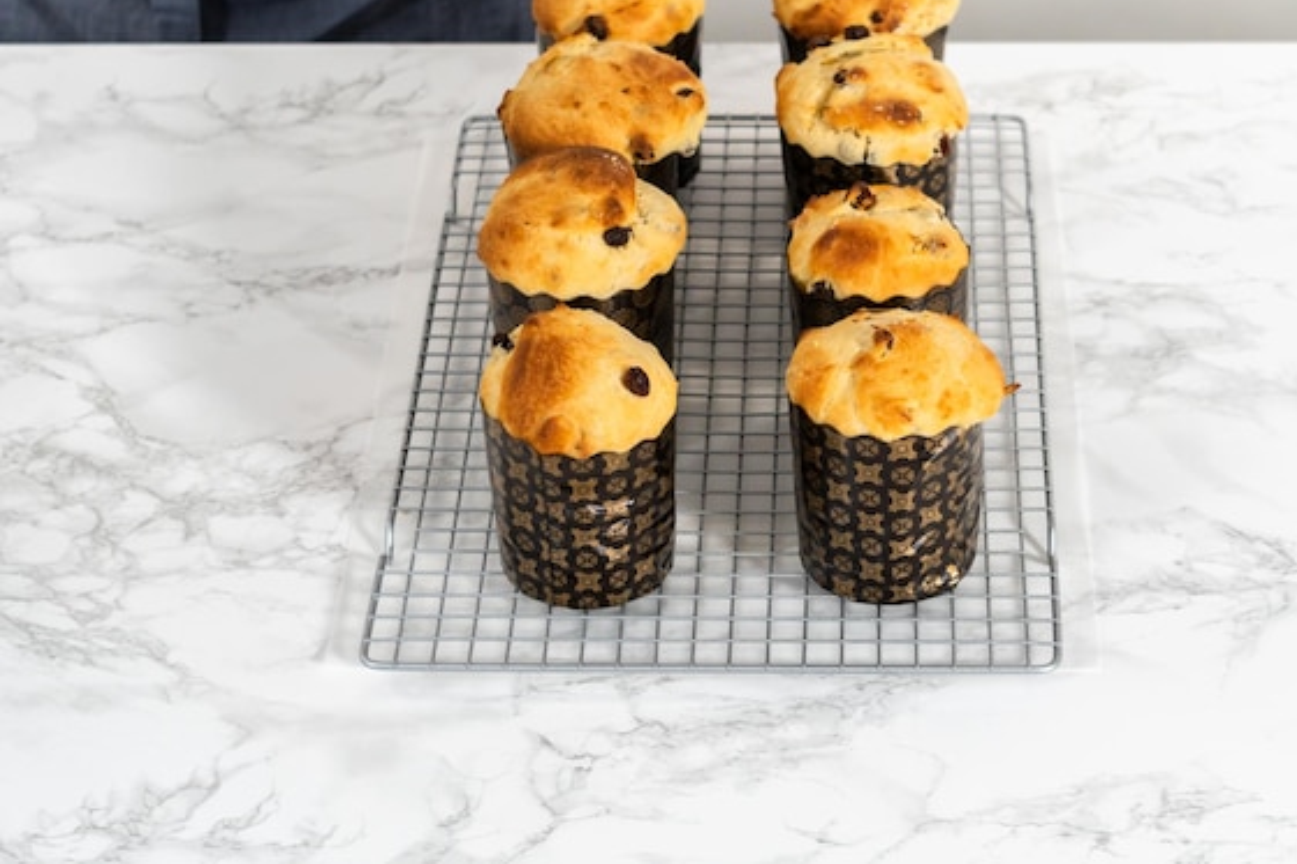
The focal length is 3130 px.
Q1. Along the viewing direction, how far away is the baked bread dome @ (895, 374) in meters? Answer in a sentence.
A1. From the lens, the baked bread dome @ (895, 374) is about 1.13 m away.

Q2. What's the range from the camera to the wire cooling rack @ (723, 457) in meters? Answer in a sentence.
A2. Along the camera's viewing axis, the wire cooling rack @ (723, 457) is 1.25 m out.

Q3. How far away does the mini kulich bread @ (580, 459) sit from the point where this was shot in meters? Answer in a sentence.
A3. The mini kulich bread @ (580, 459) lies at roughly 1.12 m from the camera.

